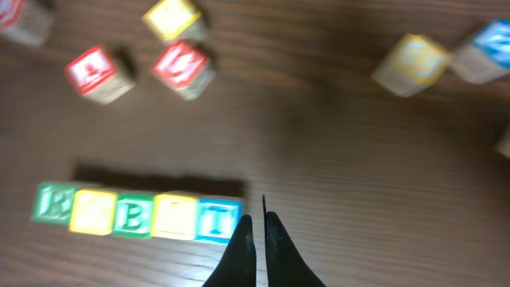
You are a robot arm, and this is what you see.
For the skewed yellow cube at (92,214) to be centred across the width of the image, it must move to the right.
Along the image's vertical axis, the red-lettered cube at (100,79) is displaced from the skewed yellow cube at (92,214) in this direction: up.
